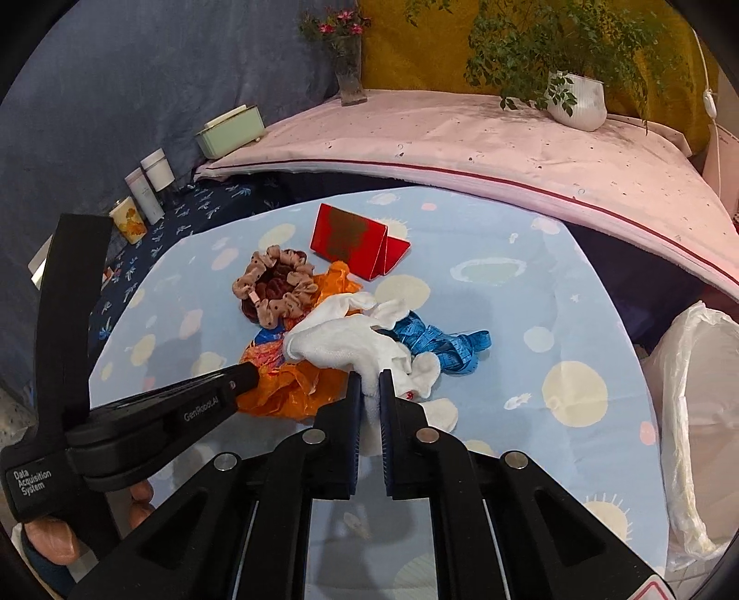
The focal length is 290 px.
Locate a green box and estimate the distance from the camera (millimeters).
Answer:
[231, 132], 619 millimeters

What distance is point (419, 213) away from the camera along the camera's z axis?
31.9 cm

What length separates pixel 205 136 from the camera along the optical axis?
1.905ft

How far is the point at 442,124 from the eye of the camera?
0.459 metres

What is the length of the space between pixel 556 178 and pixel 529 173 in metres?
0.037

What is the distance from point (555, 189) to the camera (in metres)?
0.260

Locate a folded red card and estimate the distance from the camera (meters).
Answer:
[356,240], 0.257 meters

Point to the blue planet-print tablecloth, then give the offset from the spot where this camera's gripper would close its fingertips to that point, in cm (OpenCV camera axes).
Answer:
(531, 296), offset (13.3, -4.8, 8.4)

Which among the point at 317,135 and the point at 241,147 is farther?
the point at 241,147

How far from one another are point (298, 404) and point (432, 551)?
11.9cm

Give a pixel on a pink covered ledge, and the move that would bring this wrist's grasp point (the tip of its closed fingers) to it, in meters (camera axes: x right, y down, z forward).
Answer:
(462, 139), offset (0.147, -0.315, 0.259)

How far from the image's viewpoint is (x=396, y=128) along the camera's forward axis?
48.7 cm

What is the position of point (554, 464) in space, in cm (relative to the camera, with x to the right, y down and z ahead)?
(11.1, 9.4, 12.9)

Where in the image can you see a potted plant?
(578, 102)

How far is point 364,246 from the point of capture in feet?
0.827

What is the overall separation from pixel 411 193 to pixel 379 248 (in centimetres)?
15.5

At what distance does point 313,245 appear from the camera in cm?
29.8

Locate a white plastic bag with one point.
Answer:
(693, 416)

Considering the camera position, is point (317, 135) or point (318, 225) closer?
point (318, 225)

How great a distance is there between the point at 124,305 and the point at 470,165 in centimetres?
63.5

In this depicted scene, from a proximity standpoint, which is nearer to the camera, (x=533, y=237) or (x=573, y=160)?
(x=533, y=237)

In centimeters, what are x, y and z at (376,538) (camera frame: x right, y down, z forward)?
(0.3, 13.1, 12.6)

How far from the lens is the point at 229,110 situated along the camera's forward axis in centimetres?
69.3
